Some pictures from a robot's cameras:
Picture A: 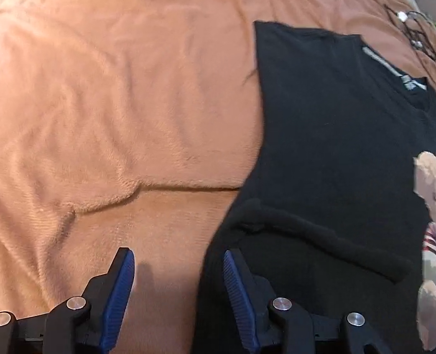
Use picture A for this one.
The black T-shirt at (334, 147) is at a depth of 18.8cm.
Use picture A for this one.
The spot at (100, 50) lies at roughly 18.1cm from the camera.
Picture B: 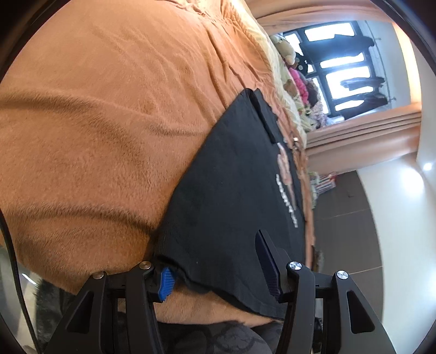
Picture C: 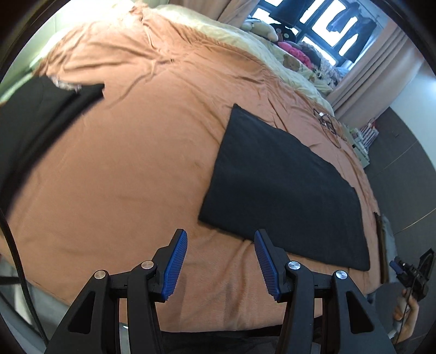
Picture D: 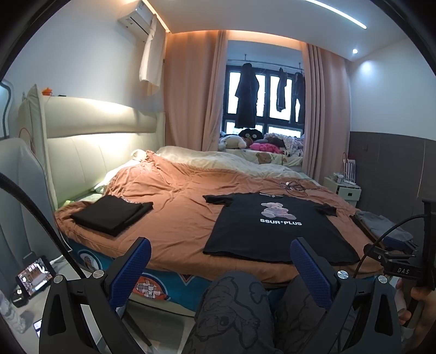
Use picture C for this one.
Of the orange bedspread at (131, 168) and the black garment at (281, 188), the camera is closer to the orange bedspread.
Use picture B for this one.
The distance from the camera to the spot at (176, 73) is 15.7cm.
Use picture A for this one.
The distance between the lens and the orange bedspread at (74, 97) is 15.7cm.
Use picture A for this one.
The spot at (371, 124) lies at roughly 21.8cm from the camera.
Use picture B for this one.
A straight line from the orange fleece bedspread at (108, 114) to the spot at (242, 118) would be 24.0cm long.
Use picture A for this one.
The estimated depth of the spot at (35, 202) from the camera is 12.2cm.
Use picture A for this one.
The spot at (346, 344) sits 5.7cm from the camera.
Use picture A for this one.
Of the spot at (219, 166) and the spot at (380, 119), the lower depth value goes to the spot at (219, 166).
